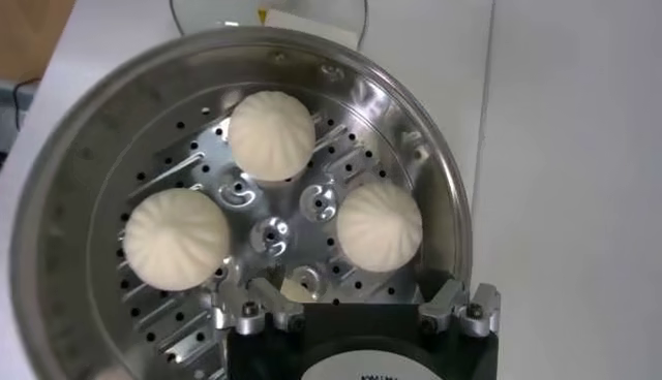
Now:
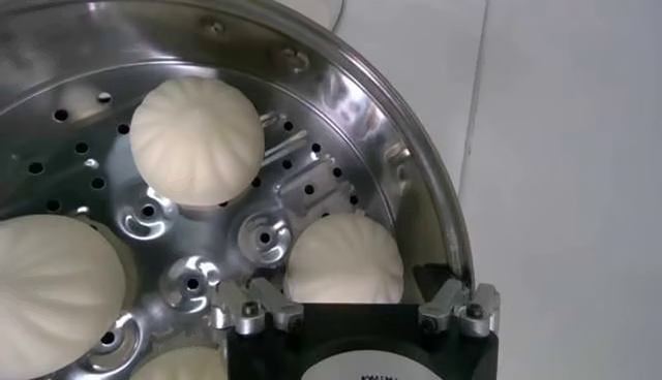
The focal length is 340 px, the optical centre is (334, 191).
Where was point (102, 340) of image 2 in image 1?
[216, 273]
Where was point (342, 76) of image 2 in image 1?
[368, 83]
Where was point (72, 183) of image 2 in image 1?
[190, 169]
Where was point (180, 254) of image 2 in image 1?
[261, 215]
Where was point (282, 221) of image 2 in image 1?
[330, 191]
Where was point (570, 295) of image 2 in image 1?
[587, 262]
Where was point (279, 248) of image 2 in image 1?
[330, 209]
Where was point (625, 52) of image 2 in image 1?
[634, 35]
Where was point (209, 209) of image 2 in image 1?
[278, 183]
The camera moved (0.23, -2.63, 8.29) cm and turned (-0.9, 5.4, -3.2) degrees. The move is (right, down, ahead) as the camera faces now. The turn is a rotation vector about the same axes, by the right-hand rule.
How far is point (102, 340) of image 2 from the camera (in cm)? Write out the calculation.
Same point in image 1: (216, 273)
Lens distortion: small
Corrected for the turn = (216, 273) rotated by (0.9, -5.4, 3.2) degrees = (175, 263)
Shift in y = 263 - 340 = -77 px
Pixels from centre = 263 - 191 = 72 px
Depth = (focal length * move down - pixels from centre * move ahead) / shift = (340 * (-2.63) - 72 * 8.29) / (-77) = (-894.2 - 596.88) / (-77) = -1491.08 / (-77) = 19.4 cm
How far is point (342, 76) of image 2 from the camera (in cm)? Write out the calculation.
Same point in image 1: (368, 83)
Lens distortion: small
Corrected for the turn = (368, 83) rotated by (0.9, -5.4, 3.2) degrees = (342, 79)
Shift in y = 79 - 76 = 3 px, too small to triangulate
Estimated depth ~ 19.0 cm
